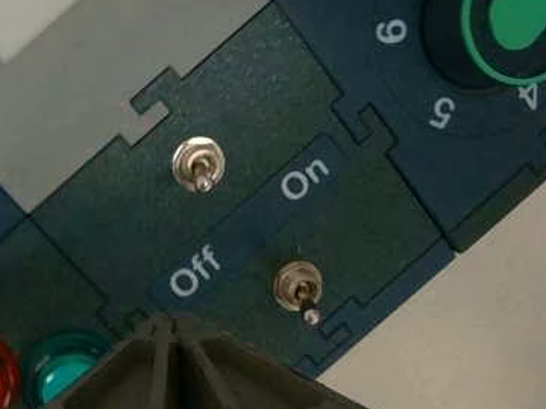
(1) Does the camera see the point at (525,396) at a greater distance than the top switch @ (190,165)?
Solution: yep
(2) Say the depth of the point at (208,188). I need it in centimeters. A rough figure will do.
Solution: about 21 cm
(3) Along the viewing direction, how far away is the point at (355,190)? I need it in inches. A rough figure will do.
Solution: about 9 in
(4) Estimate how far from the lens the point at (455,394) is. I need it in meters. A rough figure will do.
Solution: about 0.35 m
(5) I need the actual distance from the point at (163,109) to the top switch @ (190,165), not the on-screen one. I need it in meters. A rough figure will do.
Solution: about 0.02 m
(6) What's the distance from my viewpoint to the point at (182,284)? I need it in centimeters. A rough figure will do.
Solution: about 21 cm
